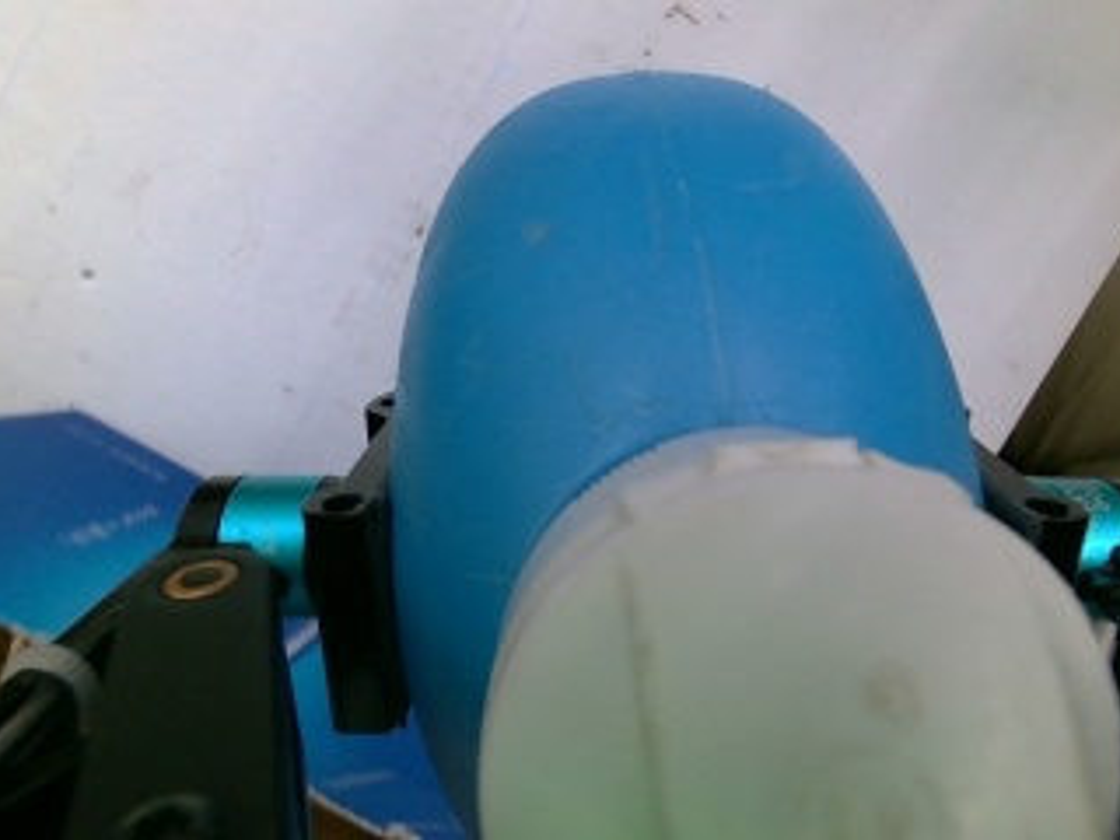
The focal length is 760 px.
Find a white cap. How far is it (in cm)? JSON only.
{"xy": [803, 659], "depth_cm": 5.9}
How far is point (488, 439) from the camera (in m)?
0.086
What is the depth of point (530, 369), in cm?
8.6
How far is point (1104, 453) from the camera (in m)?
0.517
